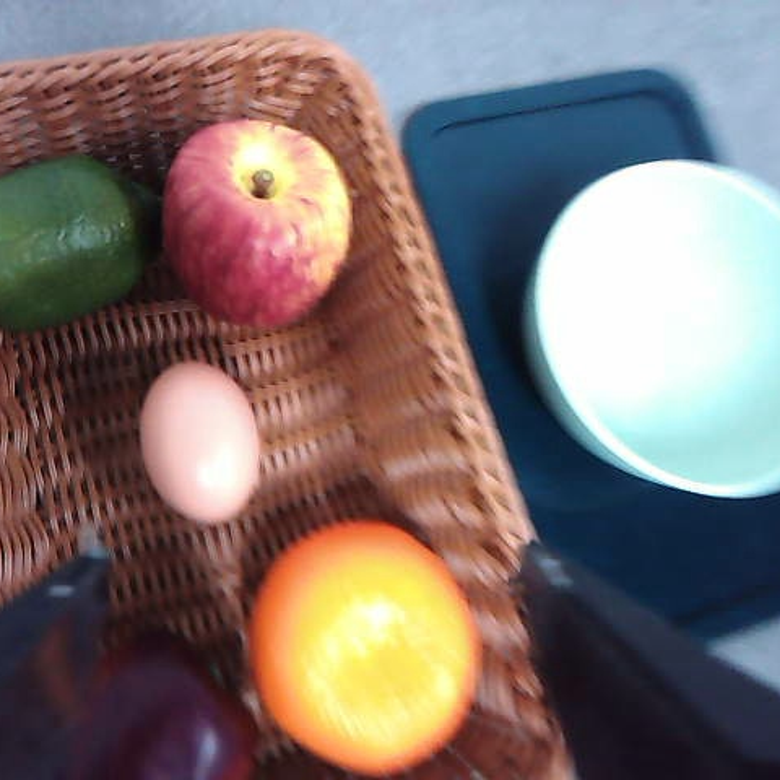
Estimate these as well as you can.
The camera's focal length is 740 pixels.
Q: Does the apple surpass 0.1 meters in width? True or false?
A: false
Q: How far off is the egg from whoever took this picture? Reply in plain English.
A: Measured from the camera, the egg is 0.261 meters away.
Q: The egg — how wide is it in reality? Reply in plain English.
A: For the egg, the width is 0.042 meters.
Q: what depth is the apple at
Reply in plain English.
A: The depth of the apple is 0.256 meters.
